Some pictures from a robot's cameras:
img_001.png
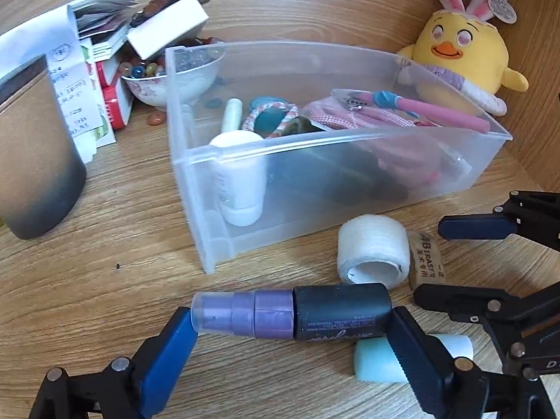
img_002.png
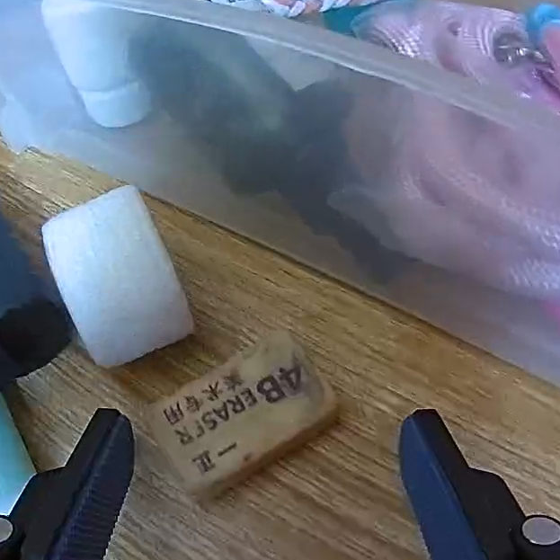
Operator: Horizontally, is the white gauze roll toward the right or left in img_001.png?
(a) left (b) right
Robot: b
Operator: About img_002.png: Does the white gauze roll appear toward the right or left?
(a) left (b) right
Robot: a
